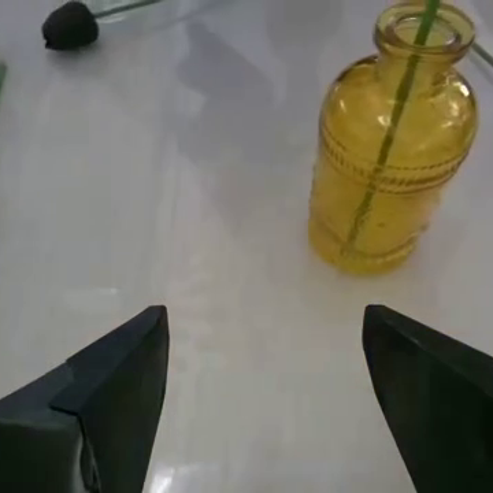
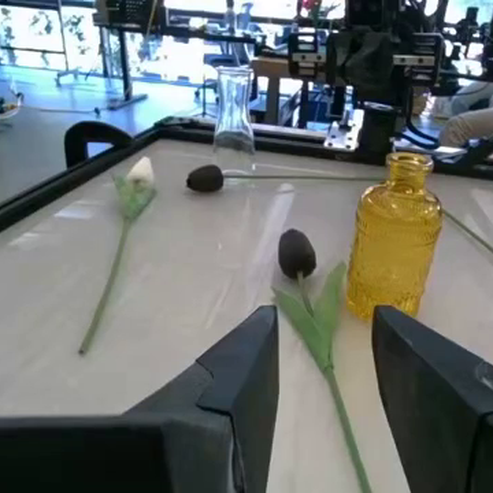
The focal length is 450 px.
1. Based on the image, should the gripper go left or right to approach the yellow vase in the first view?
Right
